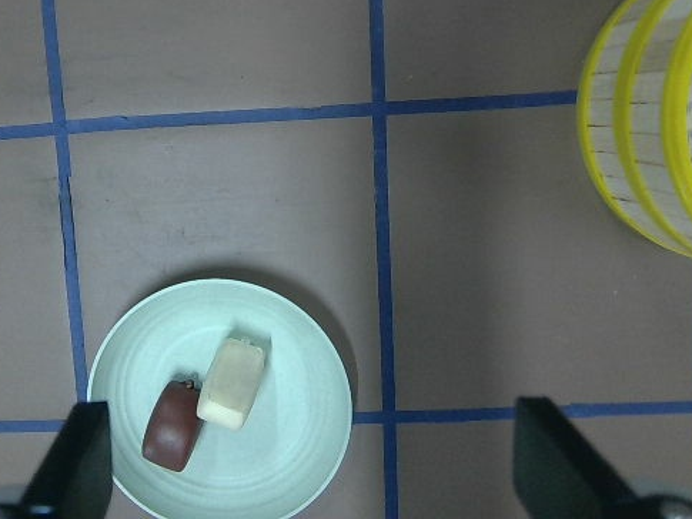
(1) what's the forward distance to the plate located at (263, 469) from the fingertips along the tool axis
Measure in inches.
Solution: Roughly 13.3 in ahead of the tips.
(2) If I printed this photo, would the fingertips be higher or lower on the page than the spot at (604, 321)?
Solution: The fingertips are lower in the photo.
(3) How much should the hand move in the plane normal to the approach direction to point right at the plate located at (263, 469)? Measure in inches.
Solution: Go 0.4 in left and 8.3 in down.
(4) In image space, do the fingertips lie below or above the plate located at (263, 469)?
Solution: In the picture, the fingertips are above the plate located at (263, 469).
